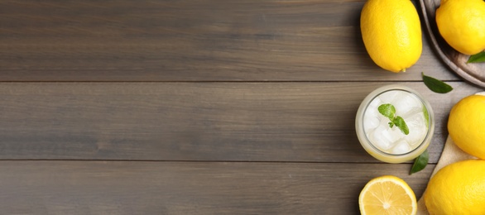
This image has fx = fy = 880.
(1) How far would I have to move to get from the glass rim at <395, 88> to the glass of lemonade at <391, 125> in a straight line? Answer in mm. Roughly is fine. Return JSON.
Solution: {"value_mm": 43}
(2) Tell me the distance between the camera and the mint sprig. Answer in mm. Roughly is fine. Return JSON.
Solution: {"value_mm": 863}
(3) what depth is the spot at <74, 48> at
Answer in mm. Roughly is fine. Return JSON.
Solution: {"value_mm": 950}
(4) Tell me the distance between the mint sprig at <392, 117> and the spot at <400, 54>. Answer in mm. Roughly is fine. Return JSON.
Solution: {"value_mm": 66}
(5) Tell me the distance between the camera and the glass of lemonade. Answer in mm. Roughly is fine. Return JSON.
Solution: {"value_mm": 866}
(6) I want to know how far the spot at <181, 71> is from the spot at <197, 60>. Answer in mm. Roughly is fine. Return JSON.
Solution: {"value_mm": 21}
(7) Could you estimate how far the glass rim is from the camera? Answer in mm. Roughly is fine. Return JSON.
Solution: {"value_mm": 887}
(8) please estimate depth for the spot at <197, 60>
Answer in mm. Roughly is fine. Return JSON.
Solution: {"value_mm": 942}
